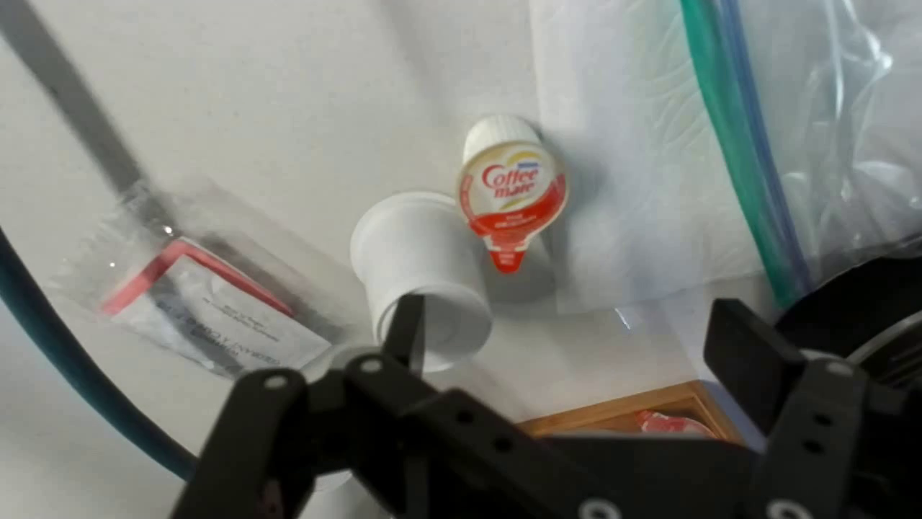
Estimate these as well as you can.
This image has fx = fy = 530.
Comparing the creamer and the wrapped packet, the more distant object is the wrapped packet.
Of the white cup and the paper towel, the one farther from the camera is the paper towel.
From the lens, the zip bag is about 0.21 m away.
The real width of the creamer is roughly 0.03 m.
